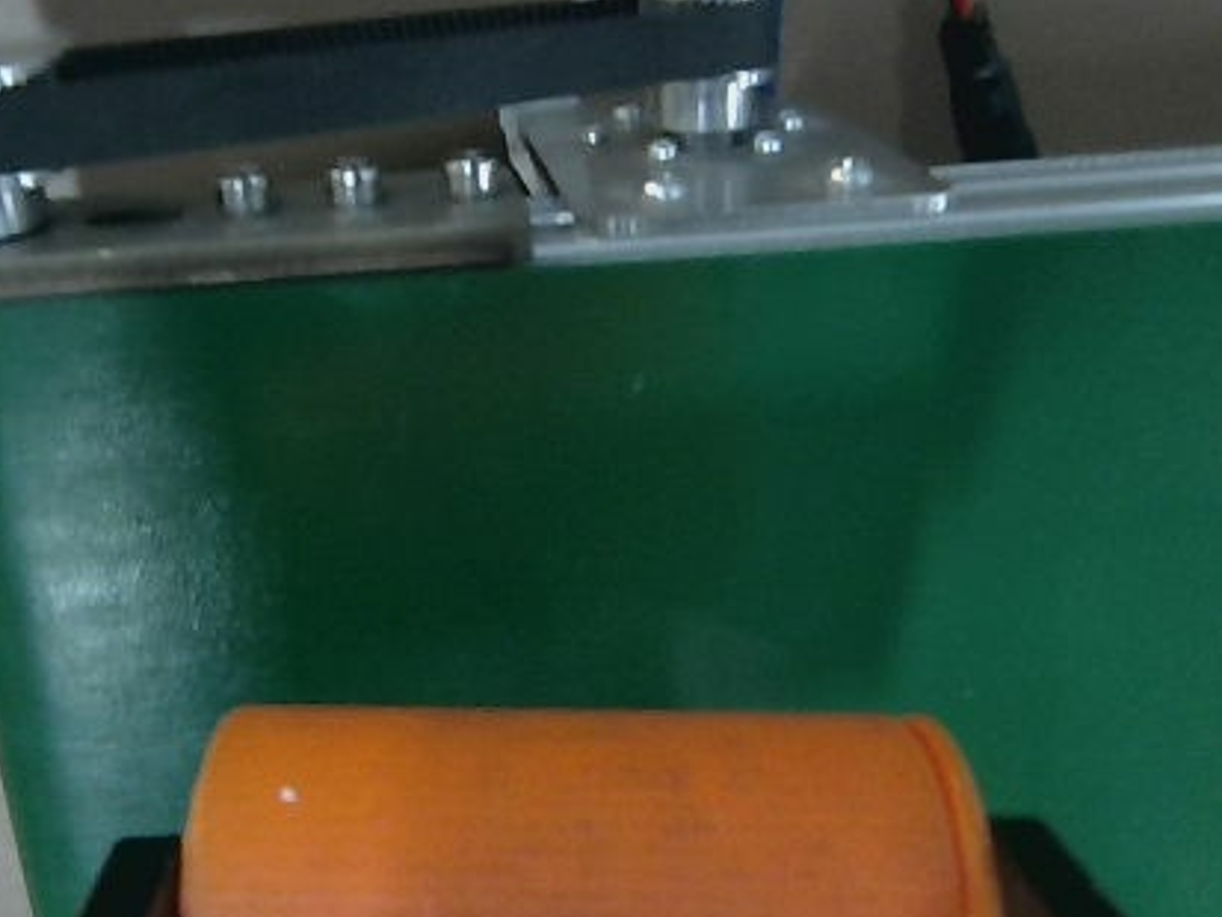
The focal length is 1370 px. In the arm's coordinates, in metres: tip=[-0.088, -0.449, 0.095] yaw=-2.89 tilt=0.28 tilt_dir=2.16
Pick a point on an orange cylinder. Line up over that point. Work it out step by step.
Orange cylinder: pixel (430, 894)
Going straight down, the gripper lands at: (525, 692)
Error right in the image ≈ -0.017 m
Error up in the image ≈ 0.016 m (measured parallel to the ground, though from here the point appears below the landing spot)
Image right, in the arm's axes = (cos(yaw), sin(yaw)) = (cos(-2.89), sin(-2.89)) = (-0.969, -0.249)
Image up, in the arm's axes = (-sin(yaw), cos(yaw)) = (0.249, -0.969)
Move = error right * image right + error up * image up = -0.017 * (-0.969, -0.249) + 0.016 * (0.249, -0.969) = (0.020, -0.011) m
Target = tip + move = (-0.088, -0.449) + (0.020, -0.011) = (-0.068, -0.460) m
Distance to move = sqrt(0.020^2 + (-0.011)^2) = 0.023 m
Lined up before the move (within 0.02 m)? 0.023 >= 0.02, so no
